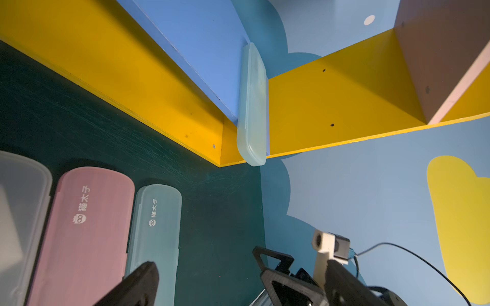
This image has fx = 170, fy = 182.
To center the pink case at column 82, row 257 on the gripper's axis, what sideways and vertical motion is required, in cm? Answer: 17.2 cm to the left / 7.7 cm down.
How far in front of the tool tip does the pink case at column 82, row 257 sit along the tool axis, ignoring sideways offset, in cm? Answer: About 6.1 cm.
